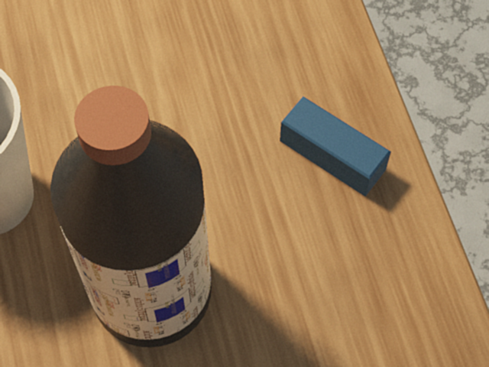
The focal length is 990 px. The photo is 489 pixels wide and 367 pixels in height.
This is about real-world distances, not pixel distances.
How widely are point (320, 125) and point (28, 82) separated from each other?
19.2 cm

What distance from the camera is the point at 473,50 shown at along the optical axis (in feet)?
5.837

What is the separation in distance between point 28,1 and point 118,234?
292 mm

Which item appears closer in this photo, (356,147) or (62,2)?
(356,147)

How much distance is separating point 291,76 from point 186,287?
7.64 inches

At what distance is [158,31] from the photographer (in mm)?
657

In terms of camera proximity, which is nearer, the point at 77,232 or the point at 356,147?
the point at 77,232

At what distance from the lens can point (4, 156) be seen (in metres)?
0.512

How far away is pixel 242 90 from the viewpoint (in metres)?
0.637

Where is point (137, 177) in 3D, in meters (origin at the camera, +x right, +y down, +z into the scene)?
(-0.045, -0.003, 0.417)

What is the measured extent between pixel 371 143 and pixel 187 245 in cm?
17.2

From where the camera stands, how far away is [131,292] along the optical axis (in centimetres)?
48.1

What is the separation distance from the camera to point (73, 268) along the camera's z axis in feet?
1.909

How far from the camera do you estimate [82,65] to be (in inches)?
25.40

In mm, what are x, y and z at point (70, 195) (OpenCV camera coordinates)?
(-76, 5, 433)

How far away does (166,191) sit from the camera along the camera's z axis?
430 millimetres

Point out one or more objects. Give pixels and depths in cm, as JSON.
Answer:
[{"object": "bottle", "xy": [134, 219], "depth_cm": 42.8}]
